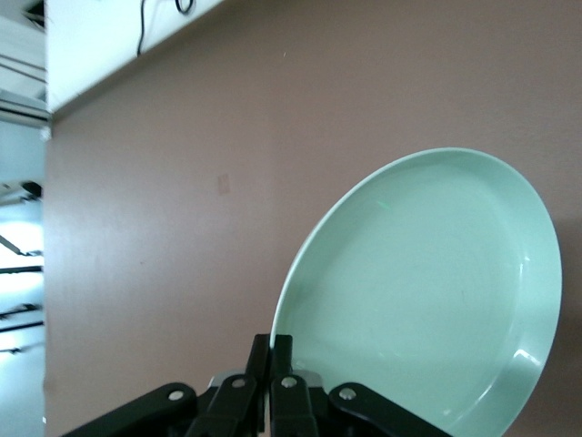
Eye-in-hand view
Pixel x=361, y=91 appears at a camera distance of 15.5 in.
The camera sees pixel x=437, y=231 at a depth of 6.7 in.
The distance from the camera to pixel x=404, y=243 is 6.5 in.
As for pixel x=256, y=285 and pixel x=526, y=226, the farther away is pixel x=256, y=285.
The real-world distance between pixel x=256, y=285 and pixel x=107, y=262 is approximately 16.0 in.
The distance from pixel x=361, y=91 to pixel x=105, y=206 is 22.8 in.
